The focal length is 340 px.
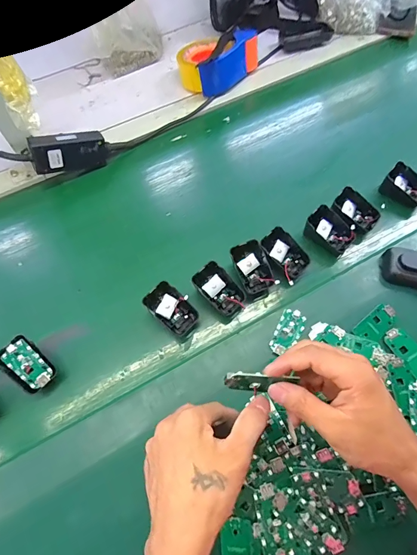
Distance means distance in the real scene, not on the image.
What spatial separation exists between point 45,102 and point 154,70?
234 millimetres

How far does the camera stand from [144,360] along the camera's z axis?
43.0cm

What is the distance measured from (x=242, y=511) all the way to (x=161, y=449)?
0.140 meters

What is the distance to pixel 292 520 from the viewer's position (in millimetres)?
334

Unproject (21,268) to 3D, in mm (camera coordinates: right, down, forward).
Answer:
(-284, -13, 508)

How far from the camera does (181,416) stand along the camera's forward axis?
0.287 meters

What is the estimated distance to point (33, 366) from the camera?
1.351ft

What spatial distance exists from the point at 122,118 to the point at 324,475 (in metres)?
0.662

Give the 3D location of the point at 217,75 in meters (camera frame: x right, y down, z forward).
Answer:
(0.017, -0.388, 0.643)

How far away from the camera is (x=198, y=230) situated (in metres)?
0.564

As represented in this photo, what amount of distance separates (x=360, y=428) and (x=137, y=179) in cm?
49.6

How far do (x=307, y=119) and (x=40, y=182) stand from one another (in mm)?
493

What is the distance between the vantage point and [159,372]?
421 millimetres

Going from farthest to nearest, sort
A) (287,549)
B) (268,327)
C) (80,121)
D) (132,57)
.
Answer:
(132,57) > (80,121) > (268,327) > (287,549)

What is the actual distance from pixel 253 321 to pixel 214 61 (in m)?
0.502

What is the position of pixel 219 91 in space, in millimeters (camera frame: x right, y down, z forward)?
(22, -368, 661)

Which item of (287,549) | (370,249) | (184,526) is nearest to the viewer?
(184,526)

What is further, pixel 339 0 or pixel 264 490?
pixel 339 0

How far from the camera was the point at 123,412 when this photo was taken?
1.308 feet

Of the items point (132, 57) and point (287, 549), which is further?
point (132, 57)

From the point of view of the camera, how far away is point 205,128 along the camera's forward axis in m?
0.625

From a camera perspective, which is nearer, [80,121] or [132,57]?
[80,121]

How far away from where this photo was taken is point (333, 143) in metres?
0.592
